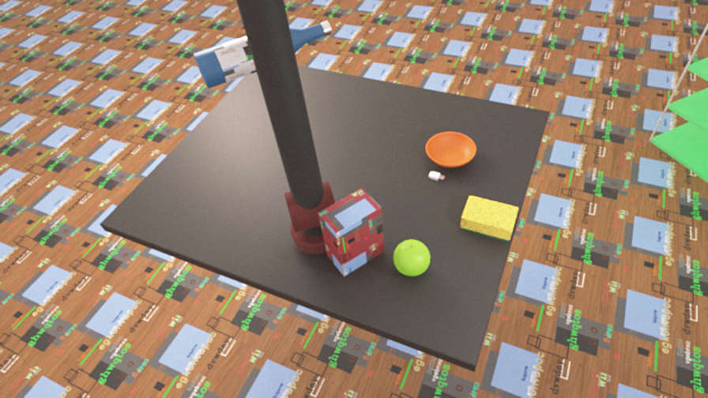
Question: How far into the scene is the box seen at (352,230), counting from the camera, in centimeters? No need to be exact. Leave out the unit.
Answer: 89

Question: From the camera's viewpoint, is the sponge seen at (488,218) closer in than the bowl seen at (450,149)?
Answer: yes

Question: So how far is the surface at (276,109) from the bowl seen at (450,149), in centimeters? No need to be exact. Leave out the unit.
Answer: 56

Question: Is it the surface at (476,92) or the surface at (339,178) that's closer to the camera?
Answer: surface at (339,178)

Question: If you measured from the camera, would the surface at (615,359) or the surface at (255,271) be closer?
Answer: surface at (255,271)

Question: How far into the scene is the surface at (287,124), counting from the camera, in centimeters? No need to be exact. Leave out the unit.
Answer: 79

